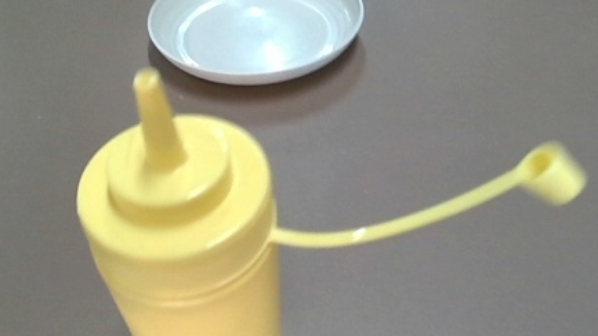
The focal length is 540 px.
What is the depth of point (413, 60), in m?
0.462
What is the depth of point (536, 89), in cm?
42.4
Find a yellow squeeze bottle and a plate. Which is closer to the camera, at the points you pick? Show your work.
Yellow squeeze bottle: pixel (176, 194), depth ≈ 14.5 cm
Plate: pixel (264, 21), depth ≈ 51.1 cm
Comparison: 14.5 < 51.1
Answer: yellow squeeze bottle
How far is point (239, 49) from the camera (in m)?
0.482
